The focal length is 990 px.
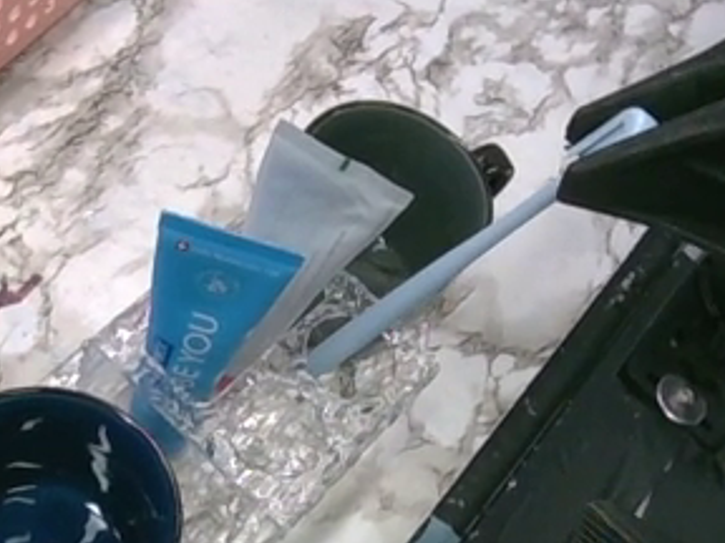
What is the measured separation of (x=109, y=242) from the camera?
1.546 feet

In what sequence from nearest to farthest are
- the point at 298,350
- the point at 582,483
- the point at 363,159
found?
the point at 298,350, the point at 363,159, the point at 582,483

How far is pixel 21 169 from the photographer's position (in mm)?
475

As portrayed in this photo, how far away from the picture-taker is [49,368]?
42.7 centimetres

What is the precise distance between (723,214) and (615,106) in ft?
0.142

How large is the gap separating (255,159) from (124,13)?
110 mm

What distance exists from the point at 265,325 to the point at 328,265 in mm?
31

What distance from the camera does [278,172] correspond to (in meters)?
0.337

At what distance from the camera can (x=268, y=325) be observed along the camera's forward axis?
13.56 inches

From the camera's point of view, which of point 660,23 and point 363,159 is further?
point 660,23

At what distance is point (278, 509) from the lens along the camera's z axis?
34.0 cm

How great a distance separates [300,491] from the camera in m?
0.350

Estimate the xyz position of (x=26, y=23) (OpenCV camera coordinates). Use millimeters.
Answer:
(-164, -120, 491)

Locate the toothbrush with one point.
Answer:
[451, 260]

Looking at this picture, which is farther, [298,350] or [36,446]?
[298,350]

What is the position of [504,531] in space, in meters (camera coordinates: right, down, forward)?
(0.068, 0.125, 0.465)

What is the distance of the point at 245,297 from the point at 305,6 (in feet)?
1.057

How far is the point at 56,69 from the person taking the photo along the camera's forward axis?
51.3 centimetres
